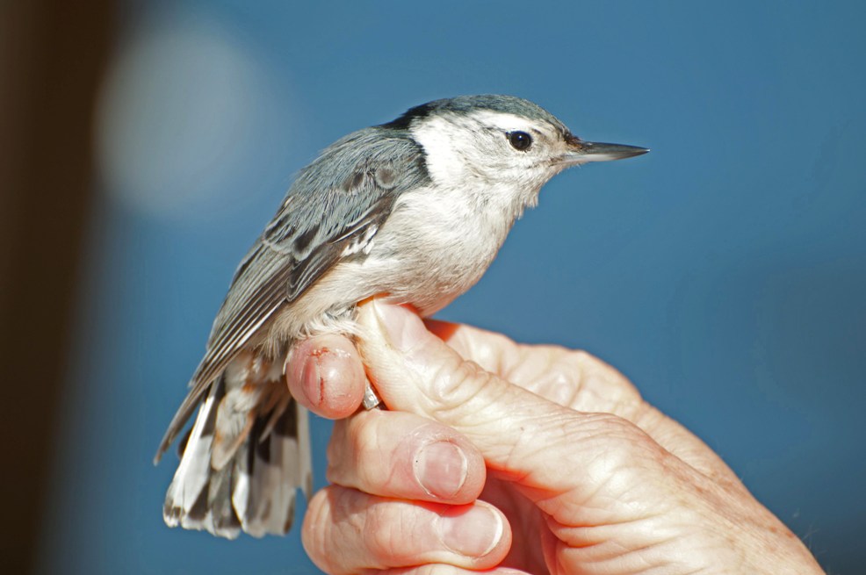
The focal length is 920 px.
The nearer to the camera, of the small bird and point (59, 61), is the small bird.
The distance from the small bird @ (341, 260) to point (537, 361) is 0.059 meters.
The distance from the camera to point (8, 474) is 0.246 meters.
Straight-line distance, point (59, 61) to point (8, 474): 0.110 meters.
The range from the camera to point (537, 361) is 0.217 meters.
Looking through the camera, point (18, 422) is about 0.245 meters away.
